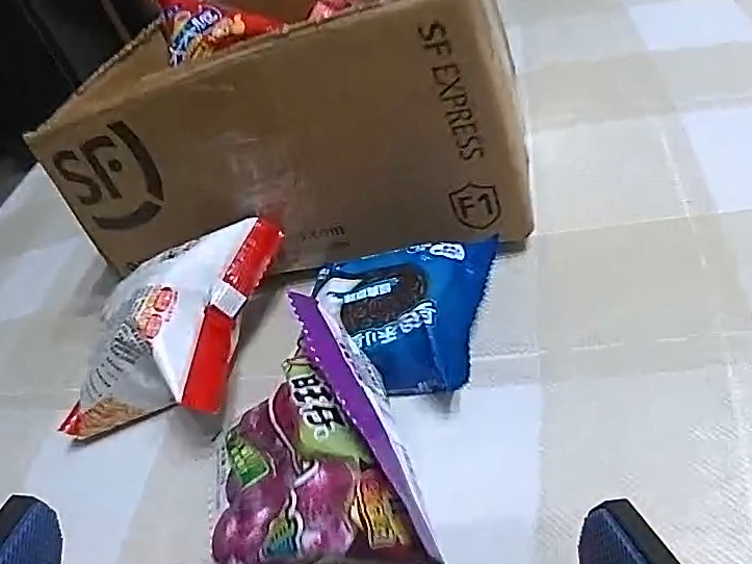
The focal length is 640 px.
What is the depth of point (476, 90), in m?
0.213
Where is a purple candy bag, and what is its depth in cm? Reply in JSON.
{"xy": [321, 483], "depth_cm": 16.7}
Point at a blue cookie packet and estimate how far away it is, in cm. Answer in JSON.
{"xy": [415, 316], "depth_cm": 22.4}
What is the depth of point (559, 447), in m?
0.196
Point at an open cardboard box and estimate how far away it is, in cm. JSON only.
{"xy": [311, 119], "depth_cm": 23.8}
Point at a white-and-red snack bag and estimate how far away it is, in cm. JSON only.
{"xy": [176, 337], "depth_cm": 24.3}
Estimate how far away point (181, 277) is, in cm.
25.4
